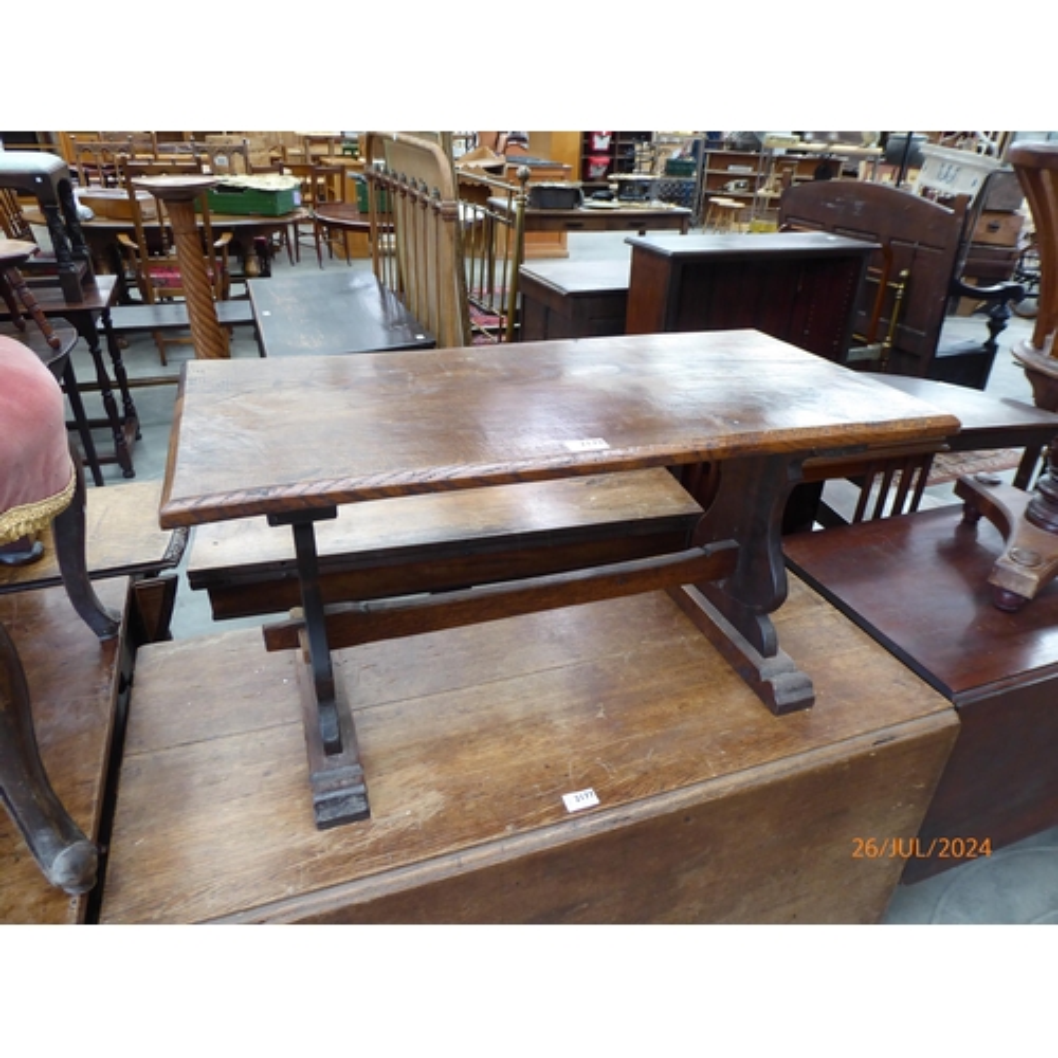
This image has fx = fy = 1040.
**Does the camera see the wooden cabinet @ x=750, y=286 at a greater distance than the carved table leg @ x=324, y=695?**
Yep.

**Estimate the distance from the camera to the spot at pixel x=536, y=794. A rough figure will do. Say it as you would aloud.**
One hundred twenty-seven centimetres.

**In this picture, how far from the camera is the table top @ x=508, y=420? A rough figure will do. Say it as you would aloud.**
One hundred twenty-three centimetres.

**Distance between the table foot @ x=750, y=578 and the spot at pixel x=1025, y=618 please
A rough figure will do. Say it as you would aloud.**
Forty-five centimetres.

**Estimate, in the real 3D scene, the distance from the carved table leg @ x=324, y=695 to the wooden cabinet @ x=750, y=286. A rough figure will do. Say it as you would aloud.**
One hundred ninety-six centimetres.

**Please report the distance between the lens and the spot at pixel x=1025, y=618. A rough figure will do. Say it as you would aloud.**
One hundred fifty-six centimetres.

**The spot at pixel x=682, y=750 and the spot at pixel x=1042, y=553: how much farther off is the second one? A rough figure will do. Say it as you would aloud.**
Twenty-two centimetres.

